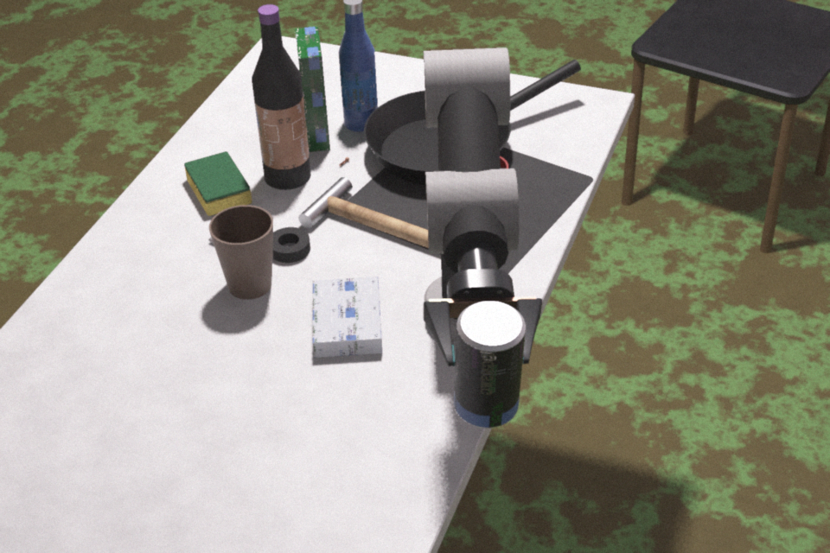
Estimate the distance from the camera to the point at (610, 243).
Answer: 3.28 m
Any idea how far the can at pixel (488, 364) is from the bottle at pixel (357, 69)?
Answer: 1.00 m
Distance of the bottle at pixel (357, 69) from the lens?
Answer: 2.13 m
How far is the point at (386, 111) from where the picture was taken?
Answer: 2.19 m
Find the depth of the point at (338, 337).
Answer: 1.77 m
